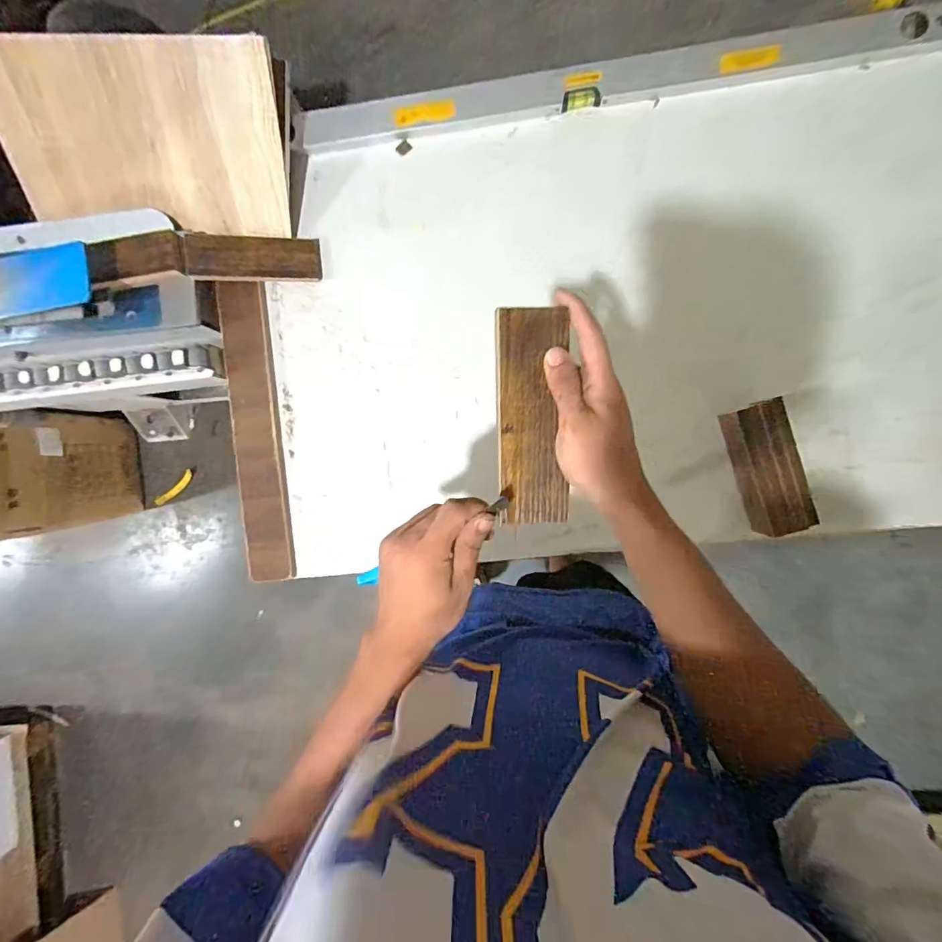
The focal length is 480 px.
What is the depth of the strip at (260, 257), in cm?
70.4
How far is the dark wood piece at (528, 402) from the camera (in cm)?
39.0
